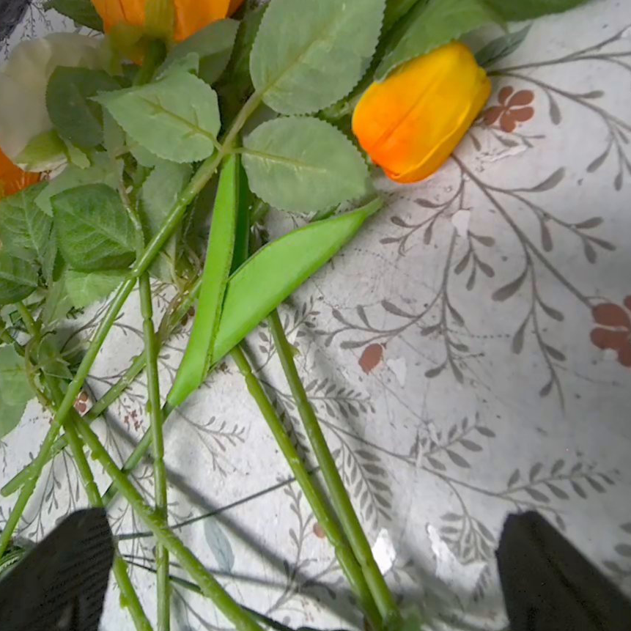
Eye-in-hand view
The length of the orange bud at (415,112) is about 43 mm.
